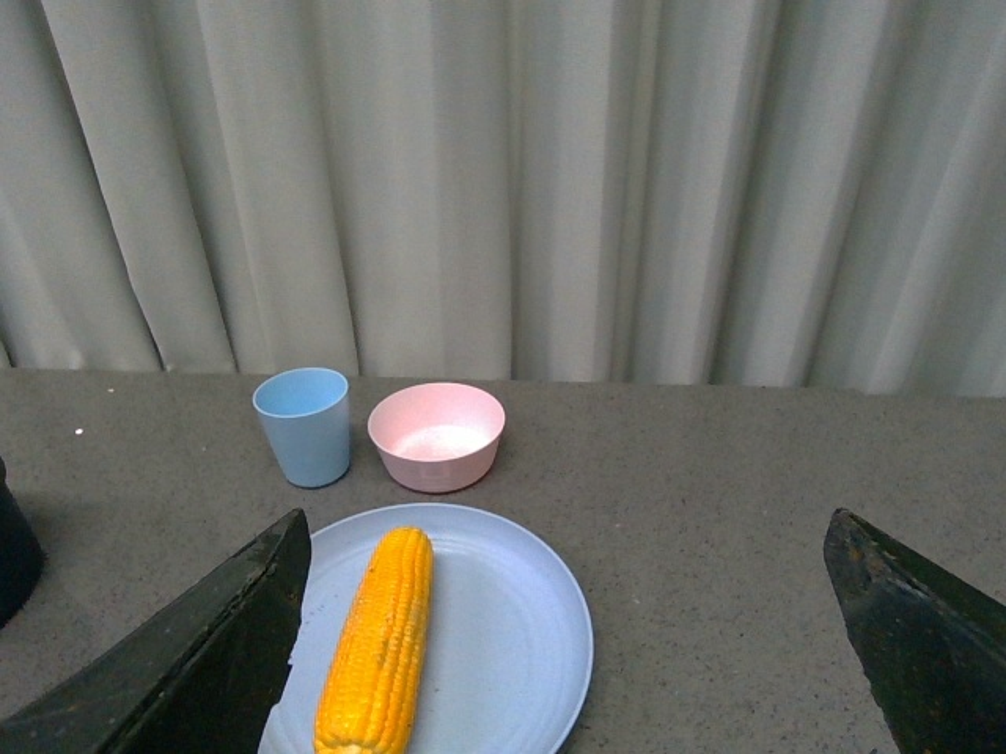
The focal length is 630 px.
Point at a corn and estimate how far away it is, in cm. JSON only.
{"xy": [365, 715], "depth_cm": 31.1}
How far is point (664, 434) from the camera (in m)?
0.609
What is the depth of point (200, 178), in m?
0.617
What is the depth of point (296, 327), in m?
0.673
